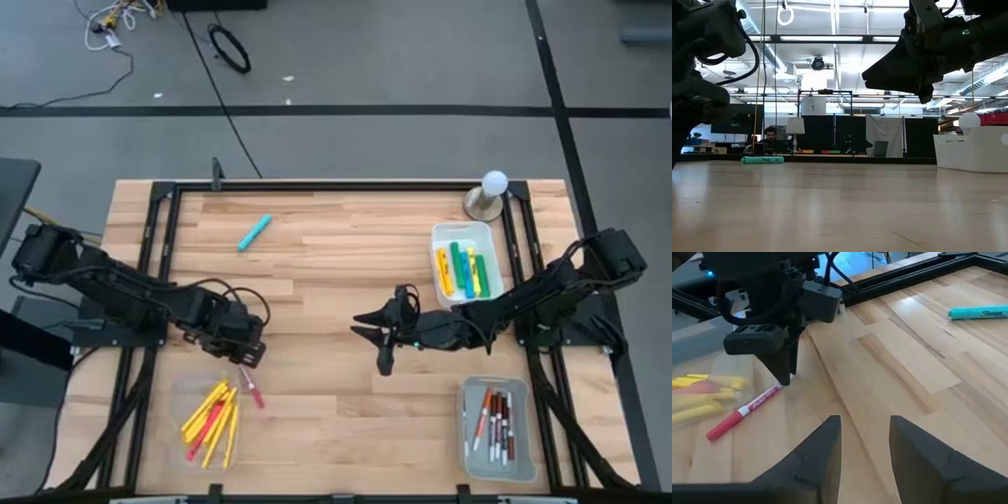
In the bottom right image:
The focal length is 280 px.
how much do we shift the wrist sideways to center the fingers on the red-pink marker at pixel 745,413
left 13.4 cm

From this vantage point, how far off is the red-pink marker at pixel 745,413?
34.9 cm

